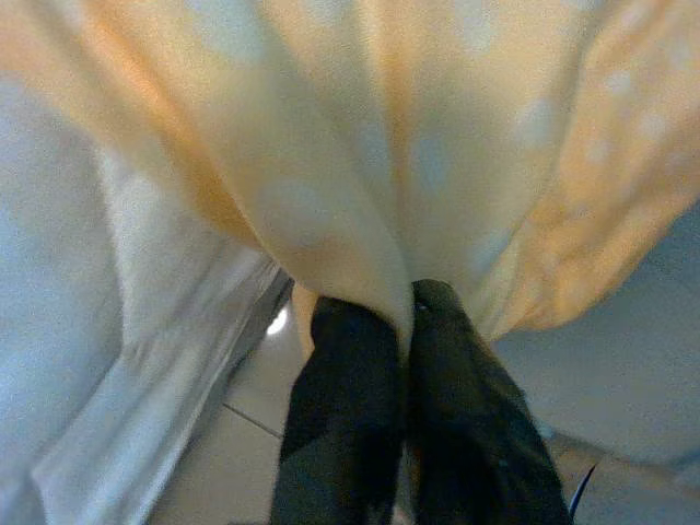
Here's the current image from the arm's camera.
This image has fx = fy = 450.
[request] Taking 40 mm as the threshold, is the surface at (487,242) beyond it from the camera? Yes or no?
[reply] Yes
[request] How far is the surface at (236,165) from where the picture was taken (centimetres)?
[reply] The surface at (236,165) sits about 6.4 cm away.
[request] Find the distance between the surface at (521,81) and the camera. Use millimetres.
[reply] Its depth is about 88 mm.
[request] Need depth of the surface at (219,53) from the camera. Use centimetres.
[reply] 6.0 cm from the camera.
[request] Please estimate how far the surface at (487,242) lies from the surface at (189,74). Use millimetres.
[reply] It comes to 66 mm.
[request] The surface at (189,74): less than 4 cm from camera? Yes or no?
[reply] No
